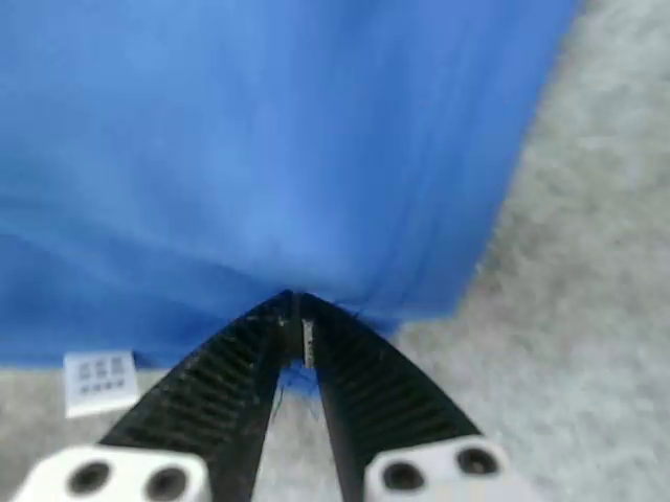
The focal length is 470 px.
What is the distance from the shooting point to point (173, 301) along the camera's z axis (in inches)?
5.09

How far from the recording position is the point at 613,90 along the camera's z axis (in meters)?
0.10

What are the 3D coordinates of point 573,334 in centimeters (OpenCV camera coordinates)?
(6.5, 2.4, 12.7)

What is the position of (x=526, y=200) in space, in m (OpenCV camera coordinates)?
(0.045, -0.010, 0.109)

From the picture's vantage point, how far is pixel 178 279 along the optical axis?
0.13 metres

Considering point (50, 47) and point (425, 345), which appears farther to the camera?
point (425, 345)

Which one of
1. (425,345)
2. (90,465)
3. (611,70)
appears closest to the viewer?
(90,465)

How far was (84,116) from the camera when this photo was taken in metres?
0.11

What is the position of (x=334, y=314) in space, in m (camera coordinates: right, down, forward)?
(0.001, 0.018, 0.122)

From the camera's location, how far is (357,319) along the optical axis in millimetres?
118

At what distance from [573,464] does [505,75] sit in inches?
4.98

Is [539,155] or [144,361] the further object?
[144,361]

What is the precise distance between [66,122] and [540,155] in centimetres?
10.5

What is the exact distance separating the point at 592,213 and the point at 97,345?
0.438 ft

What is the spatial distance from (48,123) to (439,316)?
10.5 centimetres

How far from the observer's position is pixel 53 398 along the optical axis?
149 millimetres

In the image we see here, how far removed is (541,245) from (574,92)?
3.6cm

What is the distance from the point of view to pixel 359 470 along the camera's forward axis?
0.08 metres

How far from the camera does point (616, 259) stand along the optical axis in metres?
0.12

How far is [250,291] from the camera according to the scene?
0.414 ft

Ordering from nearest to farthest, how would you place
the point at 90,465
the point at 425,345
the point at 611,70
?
the point at 90,465 → the point at 611,70 → the point at 425,345

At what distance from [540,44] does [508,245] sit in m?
0.04

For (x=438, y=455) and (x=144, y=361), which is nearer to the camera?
(x=438, y=455)
